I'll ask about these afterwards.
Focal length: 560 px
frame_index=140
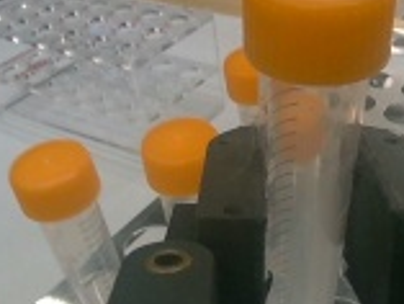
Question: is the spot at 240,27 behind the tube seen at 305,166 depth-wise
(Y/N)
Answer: Y.

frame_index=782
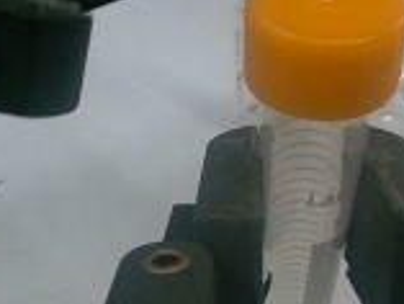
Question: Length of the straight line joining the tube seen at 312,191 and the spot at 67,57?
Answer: Approximately 2.5 inches.

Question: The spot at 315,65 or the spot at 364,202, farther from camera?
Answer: The spot at 364,202.

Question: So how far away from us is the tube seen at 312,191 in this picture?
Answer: Approximately 2.9 inches.

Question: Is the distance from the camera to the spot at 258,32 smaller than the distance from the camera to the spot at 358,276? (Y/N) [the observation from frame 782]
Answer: Y.

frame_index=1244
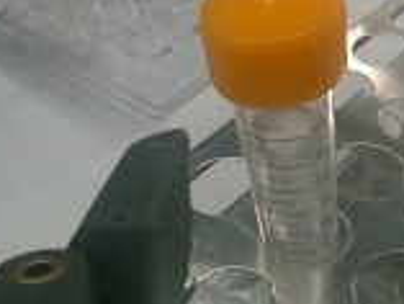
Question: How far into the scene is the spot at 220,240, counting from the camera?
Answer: Approximately 4.7 inches.

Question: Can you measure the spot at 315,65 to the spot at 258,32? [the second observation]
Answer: Approximately 0.3 inches.

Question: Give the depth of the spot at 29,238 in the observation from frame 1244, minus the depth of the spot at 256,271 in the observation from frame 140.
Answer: 5.8 inches.

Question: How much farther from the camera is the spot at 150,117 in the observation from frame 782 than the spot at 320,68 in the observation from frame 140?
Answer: 11.6 inches.

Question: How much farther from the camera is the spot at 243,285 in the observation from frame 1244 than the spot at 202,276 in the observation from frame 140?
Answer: 1.7 inches.

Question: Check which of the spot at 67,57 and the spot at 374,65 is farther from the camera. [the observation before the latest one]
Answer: The spot at 67,57.

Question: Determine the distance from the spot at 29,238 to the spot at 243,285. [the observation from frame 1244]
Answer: Approximately 5.4 inches.

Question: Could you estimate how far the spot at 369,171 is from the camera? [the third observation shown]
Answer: Approximately 5.1 inches.

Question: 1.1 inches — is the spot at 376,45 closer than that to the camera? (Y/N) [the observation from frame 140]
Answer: N.

